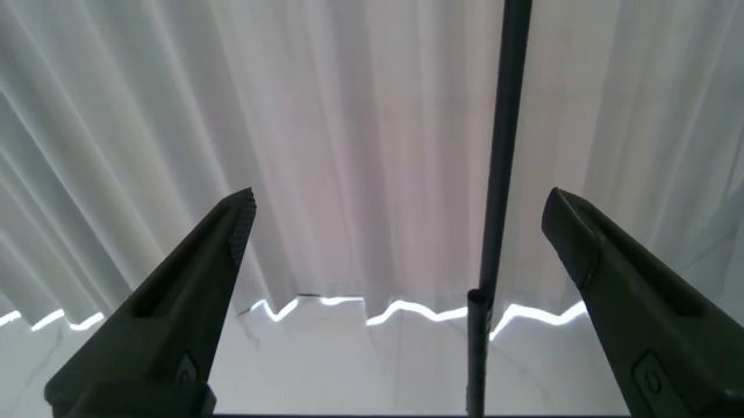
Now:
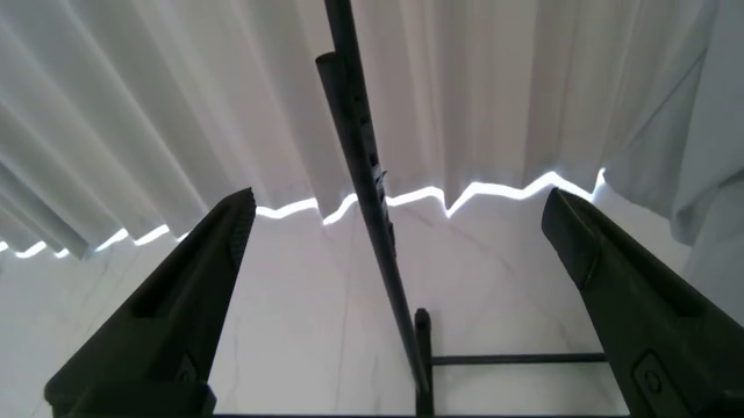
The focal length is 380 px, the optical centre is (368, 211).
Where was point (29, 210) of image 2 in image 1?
[106, 286]
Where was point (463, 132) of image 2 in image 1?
[510, 262]
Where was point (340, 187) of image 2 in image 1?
[390, 292]
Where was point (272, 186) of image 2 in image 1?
[328, 286]
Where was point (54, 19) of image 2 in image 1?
[181, 143]
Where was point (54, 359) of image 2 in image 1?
out of view
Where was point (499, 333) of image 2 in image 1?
out of view
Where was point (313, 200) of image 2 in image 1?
[361, 299]
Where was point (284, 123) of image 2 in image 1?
[352, 239]
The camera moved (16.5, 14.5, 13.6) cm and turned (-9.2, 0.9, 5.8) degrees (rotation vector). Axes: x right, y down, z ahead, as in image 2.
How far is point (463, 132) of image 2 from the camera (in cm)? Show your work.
Same point in image 1: (510, 262)
Lens distortion: small
Without the rotation = (510, 262) rotated by (9.2, -0.9, -5.8) degrees = (504, 187)
Shift in y = 187 - 132 = 55 px
Pixels from centre = 187 - 211 = -24 px
Depth = (focal length * move down - pixels from centre * move ahead) / shift = (380 * 14.5 - (-24) * 13.6) / 55 = (5510 - (-326.4)) / 55 = 5836.4 / 55 = 106.1 cm
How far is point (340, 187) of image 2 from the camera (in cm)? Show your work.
Same point in image 1: (390, 292)
Lens distortion: small
Without the rotation = (390, 292) rotated by (9.2, -0.9, -5.8) degrees = (388, 228)
Shift in x = 388 - 340 = 48 px
Pixels from centre = 388 - 368 = 20 px
Depth = (focal length * move right - pixels from centre * move ahead) / shift = (380 * 16.5 - 20 * 13.6) / 48 = (6270 - 272) / 48 = 5998 / 48 = 125.0 cm
